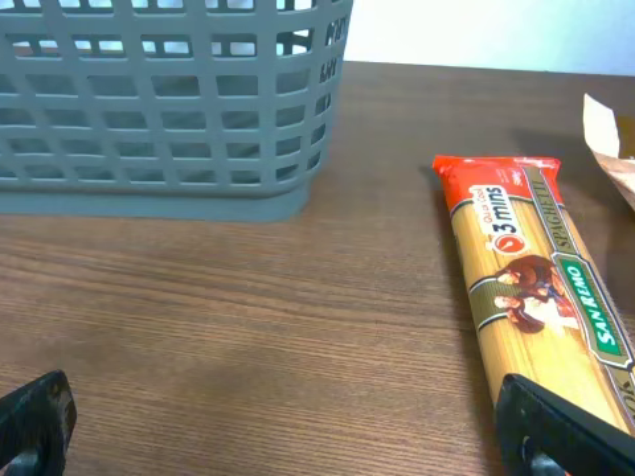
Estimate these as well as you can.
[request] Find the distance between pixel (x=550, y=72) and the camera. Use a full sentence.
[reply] Relative to the camera, pixel (x=550, y=72) sits at a depth of 22.6 inches.
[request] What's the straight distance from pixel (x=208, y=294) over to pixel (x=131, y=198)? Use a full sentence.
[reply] The distance from pixel (x=208, y=294) to pixel (x=131, y=198) is 4.0 inches.
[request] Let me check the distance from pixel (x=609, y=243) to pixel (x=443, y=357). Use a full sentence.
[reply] A straight line from pixel (x=609, y=243) to pixel (x=443, y=357) would be 7.1 inches long.
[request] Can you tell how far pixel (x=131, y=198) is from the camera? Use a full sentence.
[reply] Measured from the camera, pixel (x=131, y=198) is 12.5 inches away.
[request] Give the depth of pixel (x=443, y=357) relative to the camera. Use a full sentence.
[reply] The distance from the camera to pixel (x=443, y=357) is 10.3 inches.
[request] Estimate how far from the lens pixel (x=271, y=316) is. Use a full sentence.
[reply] The distance from the camera to pixel (x=271, y=316) is 10.9 inches.
